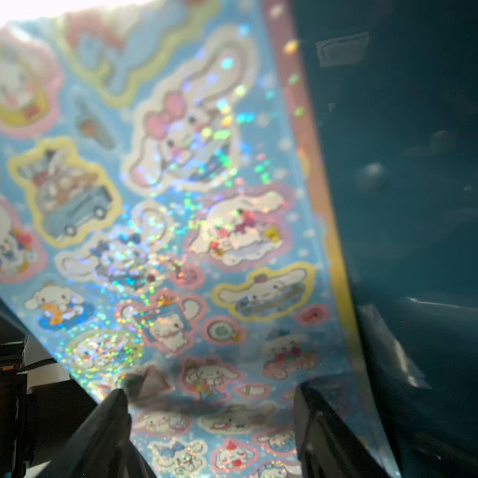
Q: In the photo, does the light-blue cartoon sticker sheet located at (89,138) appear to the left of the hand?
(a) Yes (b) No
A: a
